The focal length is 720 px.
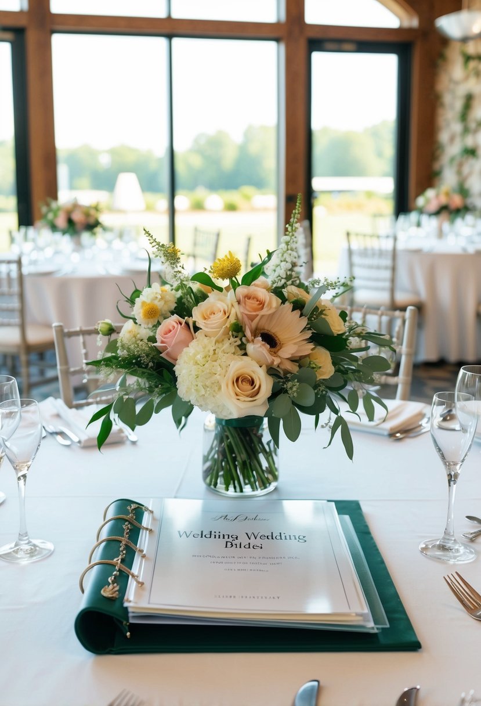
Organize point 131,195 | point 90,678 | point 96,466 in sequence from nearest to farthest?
point 90,678, point 96,466, point 131,195

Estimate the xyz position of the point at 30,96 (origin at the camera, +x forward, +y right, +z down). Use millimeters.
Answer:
(6266, -1817, -2221)

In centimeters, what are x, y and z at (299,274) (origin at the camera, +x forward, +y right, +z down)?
(127, 10, -14)

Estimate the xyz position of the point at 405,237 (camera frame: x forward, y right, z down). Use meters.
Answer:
(6.01, 1.37, -0.96)

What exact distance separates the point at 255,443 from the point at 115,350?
30 centimetres

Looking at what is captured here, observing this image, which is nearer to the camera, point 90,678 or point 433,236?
point 90,678

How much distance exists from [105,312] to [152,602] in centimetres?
351

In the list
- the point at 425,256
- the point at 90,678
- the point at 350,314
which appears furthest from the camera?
the point at 425,256

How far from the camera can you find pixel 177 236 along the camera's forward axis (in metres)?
7.01

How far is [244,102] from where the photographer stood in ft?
23.0

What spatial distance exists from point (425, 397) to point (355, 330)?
3.39 m

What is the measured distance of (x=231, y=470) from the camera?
4.33 ft

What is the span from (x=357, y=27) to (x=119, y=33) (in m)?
2.22

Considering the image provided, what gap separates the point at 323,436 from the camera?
1682mm

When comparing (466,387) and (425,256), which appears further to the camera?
(425,256)

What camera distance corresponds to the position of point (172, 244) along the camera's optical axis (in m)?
1.27

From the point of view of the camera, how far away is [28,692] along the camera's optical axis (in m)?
0.81

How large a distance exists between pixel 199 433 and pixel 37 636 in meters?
0.82

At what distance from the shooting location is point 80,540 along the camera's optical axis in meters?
1.17

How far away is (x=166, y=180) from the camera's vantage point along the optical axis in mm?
6938

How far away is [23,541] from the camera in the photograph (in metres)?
1.14

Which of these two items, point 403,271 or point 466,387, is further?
point 403,271

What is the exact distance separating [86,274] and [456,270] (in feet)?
8.37
